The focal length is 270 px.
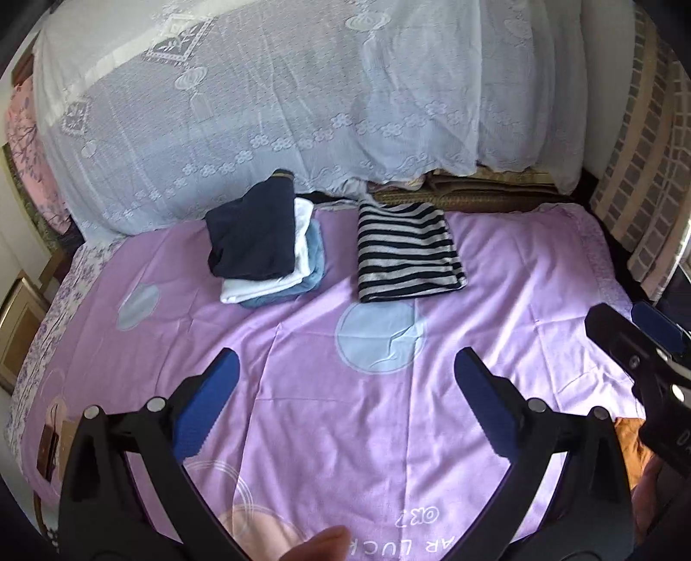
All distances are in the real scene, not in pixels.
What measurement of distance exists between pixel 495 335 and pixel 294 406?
0.365 meters

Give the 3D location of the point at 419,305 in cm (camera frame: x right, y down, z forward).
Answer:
(13.9, 5.6, 48.3)

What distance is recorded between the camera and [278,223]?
47.5 centimetres

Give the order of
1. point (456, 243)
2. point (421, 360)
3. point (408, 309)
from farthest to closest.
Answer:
point (456, 243)
point (408, 309)
point (421, 360)

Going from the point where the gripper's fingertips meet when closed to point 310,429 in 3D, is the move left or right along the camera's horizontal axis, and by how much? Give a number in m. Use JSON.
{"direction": "left", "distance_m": 0.050}

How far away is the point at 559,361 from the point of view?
0.357m

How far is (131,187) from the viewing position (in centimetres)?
61.8

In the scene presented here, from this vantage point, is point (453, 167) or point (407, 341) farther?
point (453, 167)

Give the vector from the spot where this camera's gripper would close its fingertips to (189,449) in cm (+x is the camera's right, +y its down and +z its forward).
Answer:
(-5.2, 2.4, -6.7)

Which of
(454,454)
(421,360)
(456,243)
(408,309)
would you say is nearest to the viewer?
(454,454)

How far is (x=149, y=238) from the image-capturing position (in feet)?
2.274

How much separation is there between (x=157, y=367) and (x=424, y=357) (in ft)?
1.647

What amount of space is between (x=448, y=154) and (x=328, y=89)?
33.3cm

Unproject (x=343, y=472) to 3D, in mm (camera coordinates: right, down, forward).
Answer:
(-2, 272, 291)

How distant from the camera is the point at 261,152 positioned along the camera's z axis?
2.067 ft

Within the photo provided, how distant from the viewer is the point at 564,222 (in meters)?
0.550

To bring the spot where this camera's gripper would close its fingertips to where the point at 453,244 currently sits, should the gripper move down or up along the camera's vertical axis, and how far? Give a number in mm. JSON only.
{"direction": "up", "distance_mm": 99}

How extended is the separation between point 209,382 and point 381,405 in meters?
0.332

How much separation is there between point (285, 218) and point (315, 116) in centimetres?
29.4

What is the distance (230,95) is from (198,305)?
0.514m

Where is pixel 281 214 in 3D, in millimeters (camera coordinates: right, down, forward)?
(-120, -115, 486)

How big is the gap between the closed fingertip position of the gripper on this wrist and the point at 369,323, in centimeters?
34.1

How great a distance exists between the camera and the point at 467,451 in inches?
11.56

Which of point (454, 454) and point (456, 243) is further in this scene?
point (456, 243)

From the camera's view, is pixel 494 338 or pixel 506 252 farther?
pixel 506 252

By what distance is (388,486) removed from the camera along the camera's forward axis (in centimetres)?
27.1

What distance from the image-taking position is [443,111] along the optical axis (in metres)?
0.510
